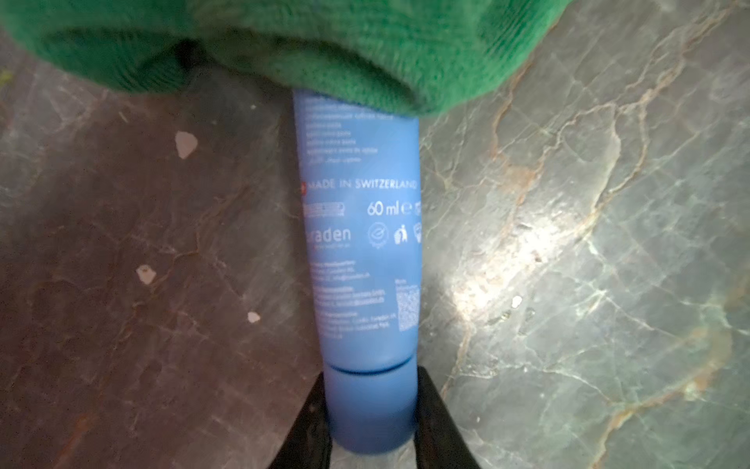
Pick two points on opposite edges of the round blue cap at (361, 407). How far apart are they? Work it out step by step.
True size ≈ 2.5 cm
Edges: (327, 411), (416, 402)
Size in the image = √((416 − 327)² + (411 − 402)²) = 89 px
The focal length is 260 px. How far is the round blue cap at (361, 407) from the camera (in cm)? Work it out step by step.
Distance from the camera = focal length × true size / size in the image = 260 × 2.5 / 89 = 7.3 cm
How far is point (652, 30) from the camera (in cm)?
8.3
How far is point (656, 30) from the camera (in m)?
0.083
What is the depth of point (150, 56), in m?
0.079
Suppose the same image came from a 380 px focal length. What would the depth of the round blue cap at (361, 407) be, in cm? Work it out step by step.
Distance from the camera = focal length × true size / size in the image = 380 × 2.5 / 89 = 10.7 cm
